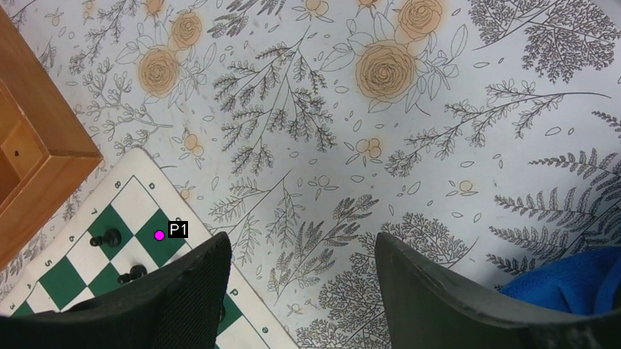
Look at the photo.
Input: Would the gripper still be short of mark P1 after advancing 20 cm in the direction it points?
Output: nope
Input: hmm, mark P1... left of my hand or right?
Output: left
